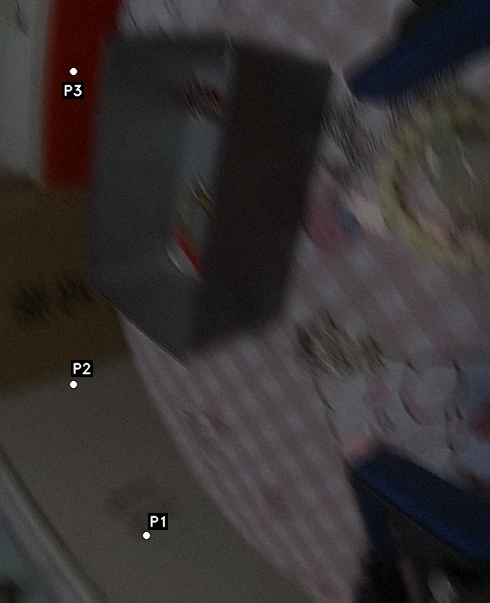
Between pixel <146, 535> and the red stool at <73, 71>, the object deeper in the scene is the red stool at <73, 71>.
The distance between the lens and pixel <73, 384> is 1.093 m.
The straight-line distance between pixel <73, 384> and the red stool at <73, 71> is 0.932 m.
